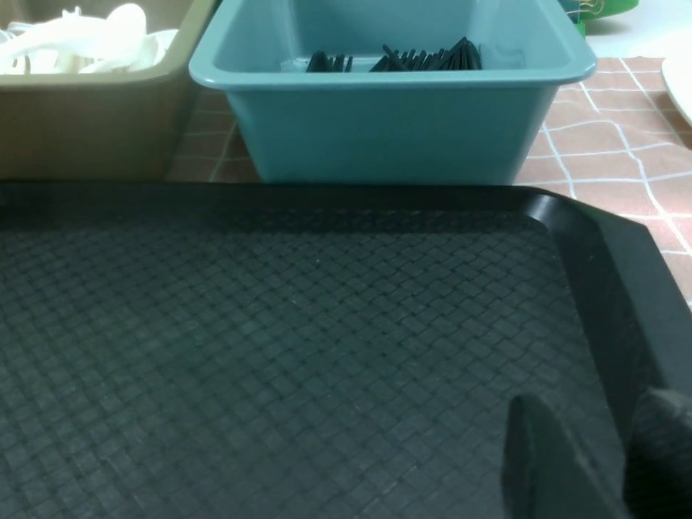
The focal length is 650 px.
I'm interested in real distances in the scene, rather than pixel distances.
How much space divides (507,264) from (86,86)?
25.5 cm

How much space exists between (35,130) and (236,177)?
128 mm

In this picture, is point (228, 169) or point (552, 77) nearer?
point (552, 77)

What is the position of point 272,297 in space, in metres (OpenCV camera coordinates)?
(-0.040, 0.020, 0.351)

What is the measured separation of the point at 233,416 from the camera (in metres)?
0.288

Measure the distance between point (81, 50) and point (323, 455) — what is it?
376 mm

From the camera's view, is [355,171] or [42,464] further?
[355,171]

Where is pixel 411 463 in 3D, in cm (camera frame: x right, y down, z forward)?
(2.7, 8.4, 26.6)

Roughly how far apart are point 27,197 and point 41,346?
0.138m

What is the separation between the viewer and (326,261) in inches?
14.83

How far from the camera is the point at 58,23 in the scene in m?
0.499

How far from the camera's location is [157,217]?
16.27 inches

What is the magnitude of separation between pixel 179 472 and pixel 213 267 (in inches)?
5.34

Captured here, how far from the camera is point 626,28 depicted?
0.687m

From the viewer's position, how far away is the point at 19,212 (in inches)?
16.58

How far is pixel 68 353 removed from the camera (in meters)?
0.321

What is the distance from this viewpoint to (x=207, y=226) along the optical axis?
406 mm

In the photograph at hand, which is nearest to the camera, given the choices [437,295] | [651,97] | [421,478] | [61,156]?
[421,478]

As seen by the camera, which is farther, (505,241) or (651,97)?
(651,97)

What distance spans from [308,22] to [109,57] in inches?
7.78

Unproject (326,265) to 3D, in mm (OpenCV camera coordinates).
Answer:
(-11, 4, 373)

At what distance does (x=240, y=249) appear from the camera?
38.7 cm

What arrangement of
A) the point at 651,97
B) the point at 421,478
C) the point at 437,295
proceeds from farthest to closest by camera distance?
the point at 651,97 → the point at 437,295 → the point at 421,478
